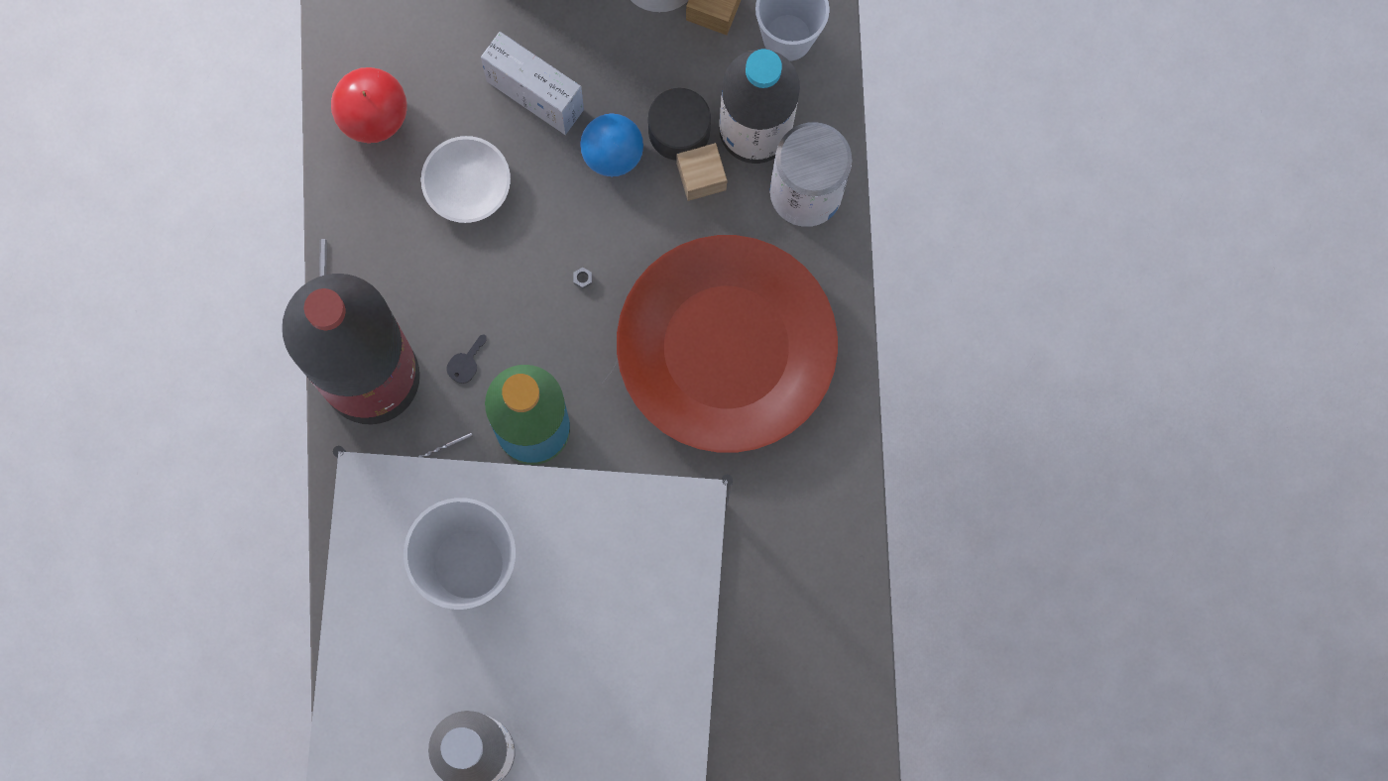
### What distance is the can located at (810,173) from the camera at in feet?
6.9 ft

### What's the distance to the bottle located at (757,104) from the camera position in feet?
6.8 ft

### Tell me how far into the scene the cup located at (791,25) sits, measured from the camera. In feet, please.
7.4 ft

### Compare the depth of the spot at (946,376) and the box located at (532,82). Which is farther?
the spot at (946,376)

